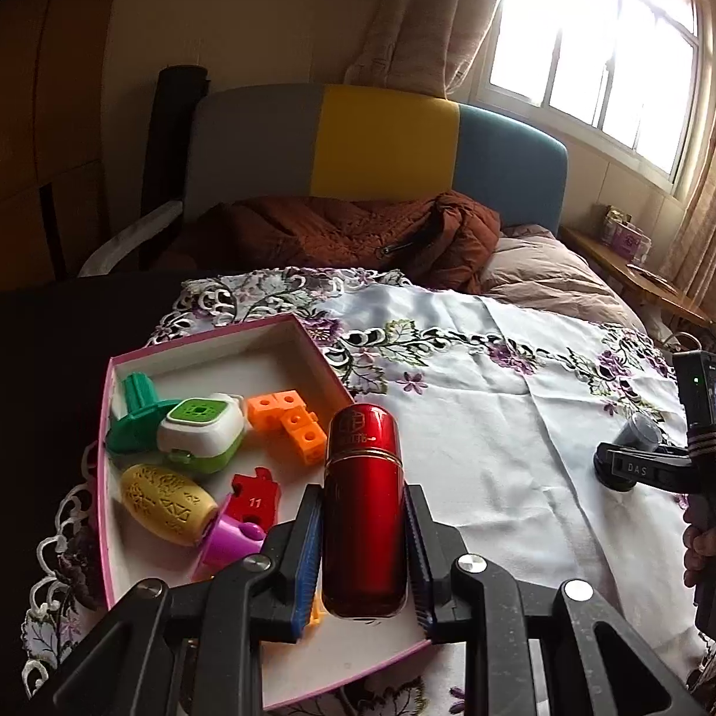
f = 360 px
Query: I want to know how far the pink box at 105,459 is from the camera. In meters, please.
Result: 0.208 meters
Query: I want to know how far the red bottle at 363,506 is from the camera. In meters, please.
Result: 0.102 meters
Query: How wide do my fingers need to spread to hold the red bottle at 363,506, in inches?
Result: 1.0 inches
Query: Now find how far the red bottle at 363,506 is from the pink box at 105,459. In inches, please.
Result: 8.4 inches
